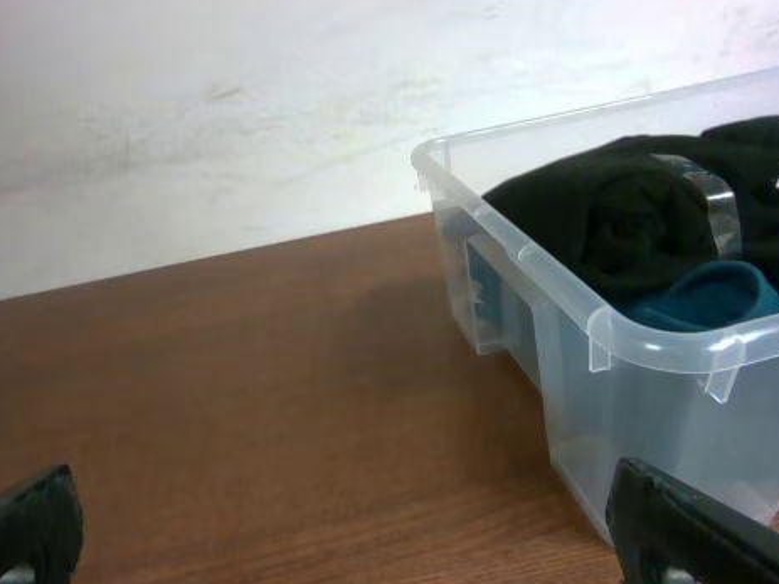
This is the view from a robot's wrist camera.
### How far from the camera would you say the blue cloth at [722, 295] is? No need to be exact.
25 cm

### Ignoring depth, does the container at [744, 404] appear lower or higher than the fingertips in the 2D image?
Higher

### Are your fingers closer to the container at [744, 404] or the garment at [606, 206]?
The container

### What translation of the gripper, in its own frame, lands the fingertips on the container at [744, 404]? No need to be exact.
15 cm right, 5 cm down and 9 cm forward

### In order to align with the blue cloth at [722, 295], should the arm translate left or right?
Right

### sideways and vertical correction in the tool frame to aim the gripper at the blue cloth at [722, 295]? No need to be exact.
17 cm right and 4 cm down

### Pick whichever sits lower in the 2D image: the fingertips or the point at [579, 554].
The point at [579, 554]

